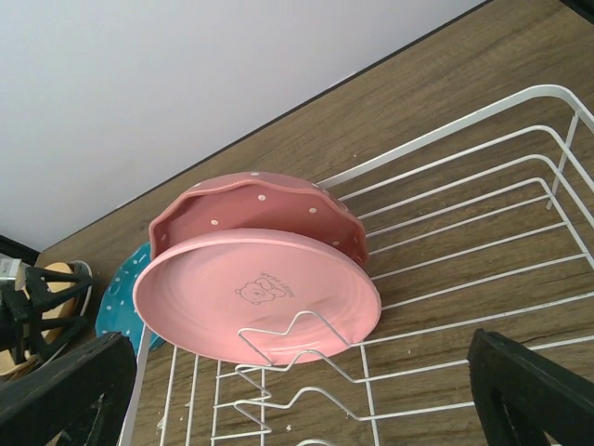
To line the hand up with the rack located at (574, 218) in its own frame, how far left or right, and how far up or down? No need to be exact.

Right 240 mm, down 58 mm.

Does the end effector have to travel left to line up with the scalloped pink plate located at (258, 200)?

Yep.

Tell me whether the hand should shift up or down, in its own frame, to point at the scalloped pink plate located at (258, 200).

Down.

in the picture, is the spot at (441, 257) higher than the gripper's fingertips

Yep.

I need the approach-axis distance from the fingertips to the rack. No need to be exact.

217 mm.

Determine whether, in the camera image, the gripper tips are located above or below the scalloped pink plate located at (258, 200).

Below.

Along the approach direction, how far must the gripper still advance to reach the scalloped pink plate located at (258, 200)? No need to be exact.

195 mm.

